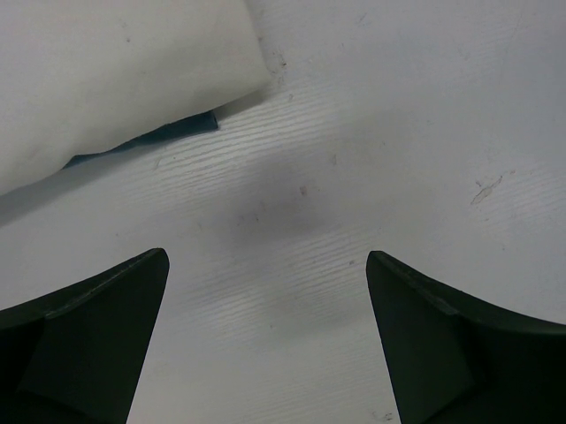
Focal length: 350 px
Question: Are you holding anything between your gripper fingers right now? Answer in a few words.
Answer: No, nothing is held

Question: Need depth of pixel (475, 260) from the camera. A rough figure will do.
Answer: Pixel (475, 260) sits about 0.25 m away.

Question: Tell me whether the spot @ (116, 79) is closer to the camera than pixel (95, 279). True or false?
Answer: False

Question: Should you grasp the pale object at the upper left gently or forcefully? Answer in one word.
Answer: Gently

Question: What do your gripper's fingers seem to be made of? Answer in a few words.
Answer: Black plastic or rubber

